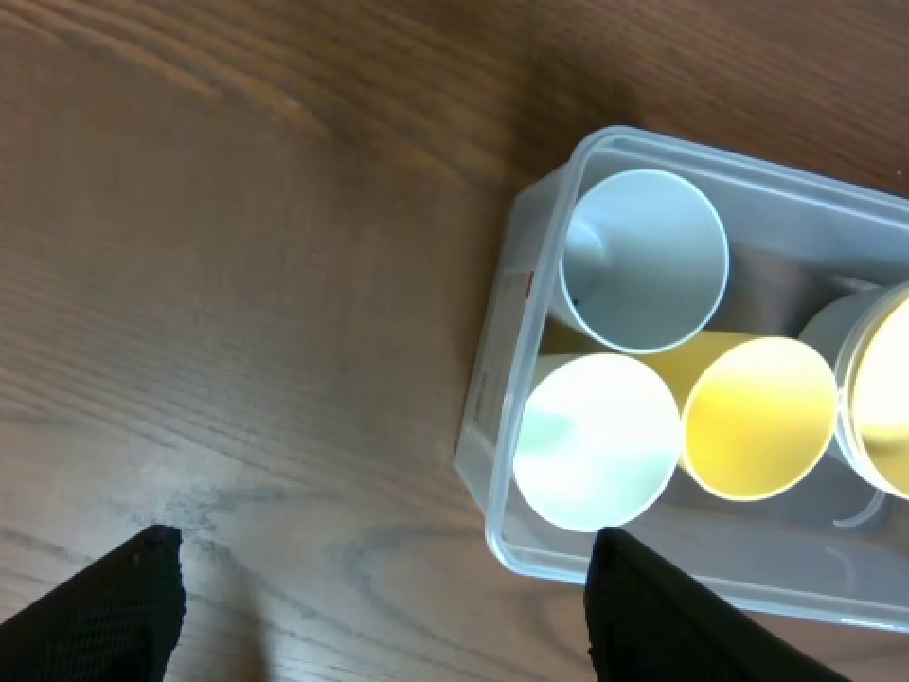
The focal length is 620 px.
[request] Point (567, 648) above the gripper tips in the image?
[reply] No.
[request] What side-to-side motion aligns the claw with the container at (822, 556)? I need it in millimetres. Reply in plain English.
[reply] Centering the tool tip on the container at (822, 556) calls for a sideways translation of 274 millimeters to the right.
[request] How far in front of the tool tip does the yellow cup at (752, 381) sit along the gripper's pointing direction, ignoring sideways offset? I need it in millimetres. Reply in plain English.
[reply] The approach depth from the fingertips to the yellow cup at (752, 381) is about 174 millimeters.
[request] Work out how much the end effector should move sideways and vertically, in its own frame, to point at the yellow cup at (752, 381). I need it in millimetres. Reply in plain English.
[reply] To center the yellow cup at (752, 381) on the tool axis, the gripper moves 172 millimeters to the right and 68 millimeters down.
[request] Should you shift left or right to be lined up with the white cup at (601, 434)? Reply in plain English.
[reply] To center on the white cup at (601, 434), the arm must translate right.
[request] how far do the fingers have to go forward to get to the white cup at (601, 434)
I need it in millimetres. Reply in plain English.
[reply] The along-axis distance from the fingertips to the white cup at (601, 434) works out to 151 millimeters.
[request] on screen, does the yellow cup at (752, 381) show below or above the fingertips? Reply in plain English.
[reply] The yellow cup at (752, 381) appears above the fingertips in the picture.
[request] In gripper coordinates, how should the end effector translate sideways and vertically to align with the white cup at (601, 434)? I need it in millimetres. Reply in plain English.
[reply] In the tool frame, pointing the fingers straight at the white cup at (601, 434) calls for a shift of 96 millimeters to the right and 81 millimeters down.
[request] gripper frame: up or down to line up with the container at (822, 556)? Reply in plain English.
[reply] For pointing at the container at (822, 556), the required vertical shift in the end effector's frame is down.
